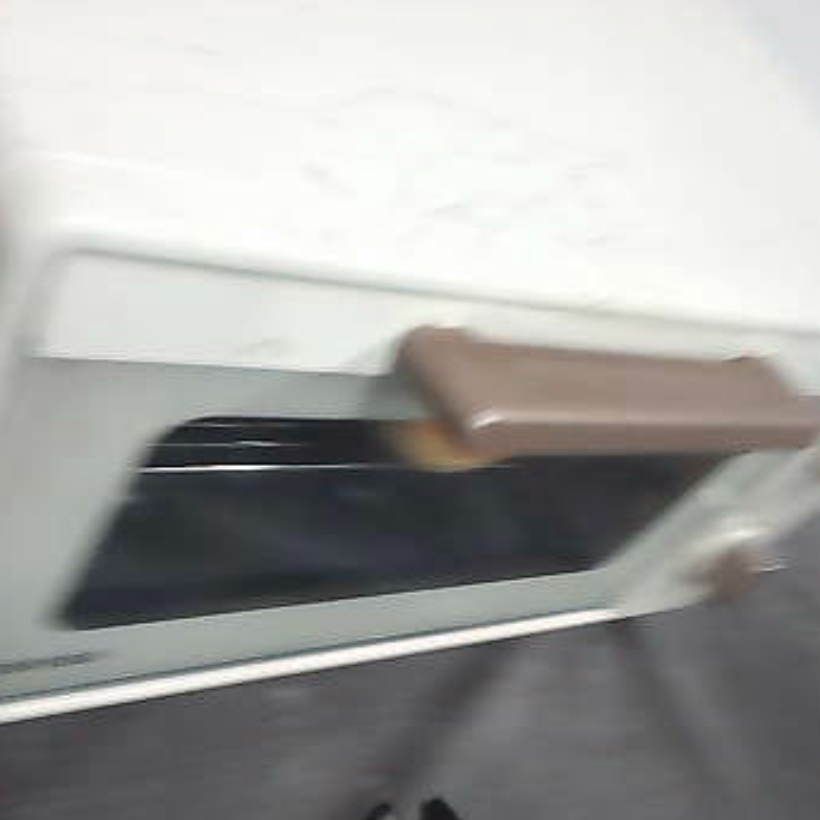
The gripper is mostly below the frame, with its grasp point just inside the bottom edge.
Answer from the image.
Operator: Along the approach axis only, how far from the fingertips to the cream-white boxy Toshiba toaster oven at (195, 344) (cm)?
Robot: It's 8.4 cm.
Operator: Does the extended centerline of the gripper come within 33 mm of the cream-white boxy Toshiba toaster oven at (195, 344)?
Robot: no
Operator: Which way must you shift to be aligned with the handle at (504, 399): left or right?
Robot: Looks like right.
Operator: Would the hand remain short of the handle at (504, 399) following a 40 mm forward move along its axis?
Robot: yes
